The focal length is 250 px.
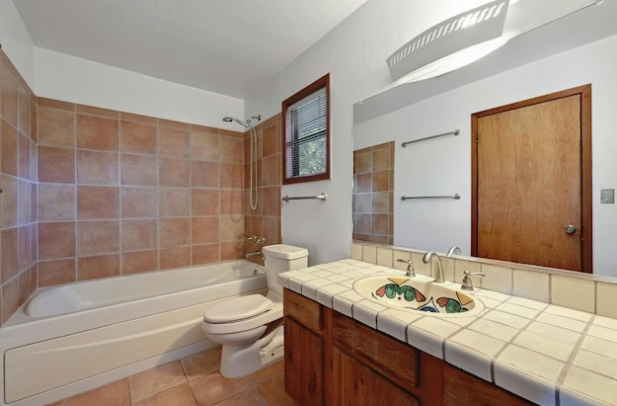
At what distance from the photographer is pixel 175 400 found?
145 centimetres

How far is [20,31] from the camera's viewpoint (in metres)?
1.63

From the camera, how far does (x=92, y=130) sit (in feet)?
6.98

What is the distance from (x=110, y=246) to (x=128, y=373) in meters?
1.10

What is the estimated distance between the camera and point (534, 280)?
3.01 ft

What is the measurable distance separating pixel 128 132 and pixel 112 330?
1674mm

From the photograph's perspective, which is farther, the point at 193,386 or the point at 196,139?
the point at 196,139

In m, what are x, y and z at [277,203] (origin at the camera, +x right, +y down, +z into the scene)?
(-0.29, 0.01, 2.35)

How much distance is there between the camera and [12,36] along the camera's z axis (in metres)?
1.53

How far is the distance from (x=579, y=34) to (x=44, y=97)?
10.5 feet

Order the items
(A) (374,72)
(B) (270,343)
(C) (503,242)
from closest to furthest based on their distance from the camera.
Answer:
(C) (503,242), (A) (374,72), (B) (270,343)

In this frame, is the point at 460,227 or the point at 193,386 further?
the point at 193,386

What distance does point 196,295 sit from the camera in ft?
6.28

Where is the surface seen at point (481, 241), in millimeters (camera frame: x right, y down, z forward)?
(757, 169, 1079)

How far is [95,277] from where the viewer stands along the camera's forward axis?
7.07ft

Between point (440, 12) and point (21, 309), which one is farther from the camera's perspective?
point (21, 309)

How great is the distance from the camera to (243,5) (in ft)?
4.97

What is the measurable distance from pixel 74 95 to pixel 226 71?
1.26 metres

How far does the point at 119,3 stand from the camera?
149 centimetres

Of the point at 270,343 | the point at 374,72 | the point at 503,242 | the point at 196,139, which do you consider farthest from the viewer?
the point at 196,139

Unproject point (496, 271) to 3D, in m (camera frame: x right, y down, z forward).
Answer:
(0.77, 0.28, 1.01)

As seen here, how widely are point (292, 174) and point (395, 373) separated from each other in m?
1.66

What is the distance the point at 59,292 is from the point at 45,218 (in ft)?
1.96
